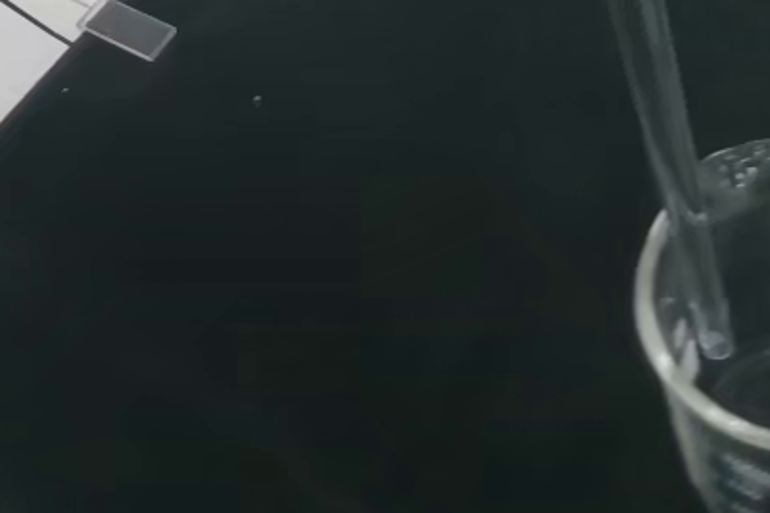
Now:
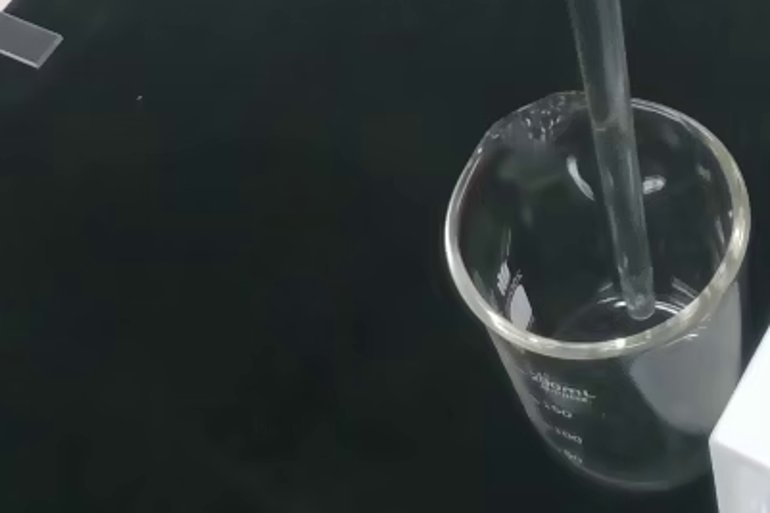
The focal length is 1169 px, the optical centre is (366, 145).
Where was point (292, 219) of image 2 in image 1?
[423, 240]
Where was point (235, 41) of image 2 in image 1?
[359, 43]
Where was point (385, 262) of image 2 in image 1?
[524, 292]
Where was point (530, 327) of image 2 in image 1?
[700, 383]
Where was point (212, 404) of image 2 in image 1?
[338, 435]
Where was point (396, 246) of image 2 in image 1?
[536, 276]
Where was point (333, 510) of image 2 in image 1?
out of view
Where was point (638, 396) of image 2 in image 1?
out of view
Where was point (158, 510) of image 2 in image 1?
out of view
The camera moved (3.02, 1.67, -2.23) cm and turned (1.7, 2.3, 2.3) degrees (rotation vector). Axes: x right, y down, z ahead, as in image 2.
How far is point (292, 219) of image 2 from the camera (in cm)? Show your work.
Match in image 1: (423, 240)
Lens distortion: small
Without the rotation = (423, 240) rotated by (-1.7, -2.3, -2.3) degrees = (381, 273)
Shift in x = 381 - 292 = 89 px
Pixels from centre = 381 - 366 = 15 px
Depth = (focal length * move right - pixels from centre * move ahead) / shift = (1169 * 3.02 - 15 * (-2.23)) / 89 = (3530.38 - (-33.45)) / 89 = 3563.83 / 89 = 40.0 cm
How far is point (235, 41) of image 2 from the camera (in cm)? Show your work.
Match in image 1: (359, 43)
Lens distortion: small
Without the rotation = (359, 43) rotated by (-1.7, -2.3, -2.3) degrees = (309, 79)
Shift in x = 309 - 235 = 74 px
Pixels from centre = 309 - 366 = -57 px
Depth = (focal length * move right - pixels from centre * move ahead) / shift = (1169 * 3.02 - (-57) * (-2.23)) / 74 = (3530.38 - 127.11) / 74 = 3403.27 / 74 = 46.0 cm
